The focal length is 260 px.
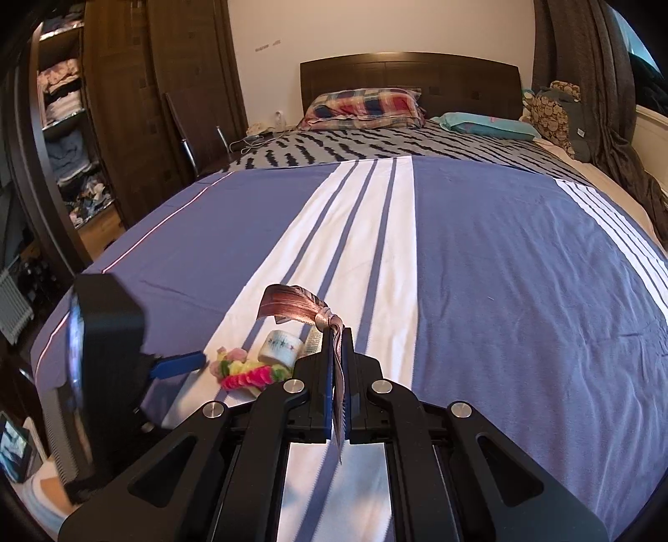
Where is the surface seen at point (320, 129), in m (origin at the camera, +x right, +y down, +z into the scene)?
(-0.067, -0.785, 1.229)

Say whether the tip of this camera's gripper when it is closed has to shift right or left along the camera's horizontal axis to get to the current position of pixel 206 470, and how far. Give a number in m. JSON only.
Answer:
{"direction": "left", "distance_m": 0.032}

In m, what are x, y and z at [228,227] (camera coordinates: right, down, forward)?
(-0.193, -0.088, 0.446)

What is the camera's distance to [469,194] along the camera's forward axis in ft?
1.393

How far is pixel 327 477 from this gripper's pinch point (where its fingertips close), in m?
0.097

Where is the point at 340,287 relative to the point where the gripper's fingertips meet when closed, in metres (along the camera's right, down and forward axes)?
(0.008, -0.023, 0.149)

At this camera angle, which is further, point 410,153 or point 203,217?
point 410,153

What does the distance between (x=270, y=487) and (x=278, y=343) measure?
6.10 inches

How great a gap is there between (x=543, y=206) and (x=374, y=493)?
0.558 meters

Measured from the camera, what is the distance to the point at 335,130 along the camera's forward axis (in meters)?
1.213

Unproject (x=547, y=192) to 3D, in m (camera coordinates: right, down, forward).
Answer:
(0.514, -0.197, 0.433)

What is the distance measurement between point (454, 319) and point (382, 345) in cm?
7.3

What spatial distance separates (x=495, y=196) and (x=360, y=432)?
0.507 metres

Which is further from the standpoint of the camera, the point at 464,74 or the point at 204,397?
the point at 464,74

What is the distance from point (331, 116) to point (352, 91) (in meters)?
0.219

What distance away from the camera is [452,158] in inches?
24.34

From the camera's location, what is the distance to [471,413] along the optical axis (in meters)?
0.060

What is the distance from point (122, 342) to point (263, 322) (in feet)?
0.597

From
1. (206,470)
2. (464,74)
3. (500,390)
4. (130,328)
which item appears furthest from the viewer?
(464,74)

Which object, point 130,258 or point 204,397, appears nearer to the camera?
point 204,397

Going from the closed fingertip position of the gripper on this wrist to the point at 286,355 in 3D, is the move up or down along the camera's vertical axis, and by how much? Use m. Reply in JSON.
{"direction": "down", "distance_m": 0.025}

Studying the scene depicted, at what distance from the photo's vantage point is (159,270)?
1.200ft

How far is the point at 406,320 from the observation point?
22.7cm

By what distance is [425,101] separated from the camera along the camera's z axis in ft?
4.144

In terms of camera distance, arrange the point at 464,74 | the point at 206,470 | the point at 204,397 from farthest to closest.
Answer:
the point at 464,74
the point at 204,397
the point at 206,470

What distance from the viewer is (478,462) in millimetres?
43

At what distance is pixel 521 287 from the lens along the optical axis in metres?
0.230
